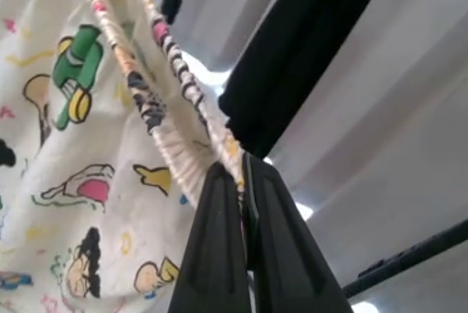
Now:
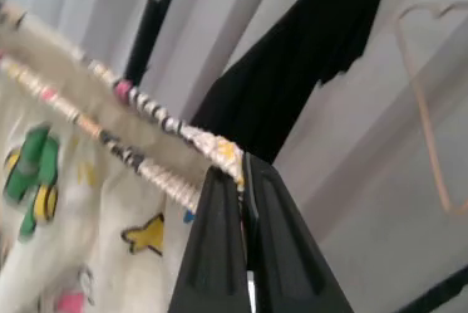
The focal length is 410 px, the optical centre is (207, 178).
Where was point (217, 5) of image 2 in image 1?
out of view
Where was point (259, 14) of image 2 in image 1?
out of view
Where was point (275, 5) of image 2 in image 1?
out of view
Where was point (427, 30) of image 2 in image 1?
out of view
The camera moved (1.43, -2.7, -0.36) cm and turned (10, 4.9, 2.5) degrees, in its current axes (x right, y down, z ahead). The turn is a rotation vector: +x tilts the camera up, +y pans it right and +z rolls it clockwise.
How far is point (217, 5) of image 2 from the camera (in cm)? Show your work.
Match in image 1: out of view, so can't triangulate
Depth by eye ≈ 124.6 cm
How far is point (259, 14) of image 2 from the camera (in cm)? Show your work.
Match in image 1: out of view, so can't triangulate
Depth by eye ≈ 116.2 cm
